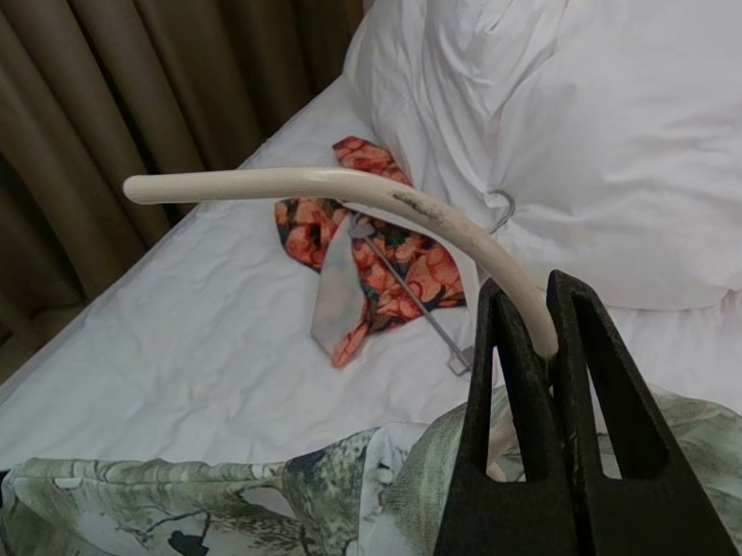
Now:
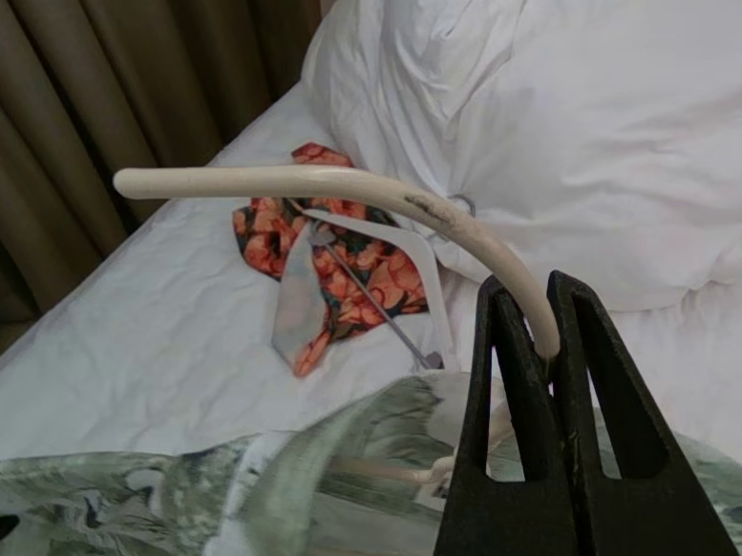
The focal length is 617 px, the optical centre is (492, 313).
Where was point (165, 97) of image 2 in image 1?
[209, 90]
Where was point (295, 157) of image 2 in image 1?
[336, 150]
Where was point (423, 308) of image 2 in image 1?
[460, 302]
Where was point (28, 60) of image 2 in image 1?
[81, 53]
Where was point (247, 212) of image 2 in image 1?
[289, 204]
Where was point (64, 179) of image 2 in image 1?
[112, 169]
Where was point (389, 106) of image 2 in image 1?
[430, 101]
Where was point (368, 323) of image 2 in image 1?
[405, 316]
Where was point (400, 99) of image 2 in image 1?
[442, 94]
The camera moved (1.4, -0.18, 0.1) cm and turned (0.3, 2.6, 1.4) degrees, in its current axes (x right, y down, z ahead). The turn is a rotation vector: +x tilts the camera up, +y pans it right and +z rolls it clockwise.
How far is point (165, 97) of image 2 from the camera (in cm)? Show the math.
Match in image 1: (209, 90)
Lens distortion: small
With the camera's turn undone = (209, 90) rotated by (-0.3, -2.6, -1.4) degrees = (169, 96)
Shift in x = 169 - 165 = 4 px, too small to triangulate
Estimated depth ≈ 173.2 cm
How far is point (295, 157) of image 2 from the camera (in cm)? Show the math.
Match in image 1: (336, 150)
Lens distortion: small
With the camera's turn undone = (336, 150) rotated by (-0.3, -2.6, -1.4) degrees = (302, 156)
Shift in x = 302 - 295 = 7 px, too small to triangulate
Estimated depth ≈ 118.8 cm
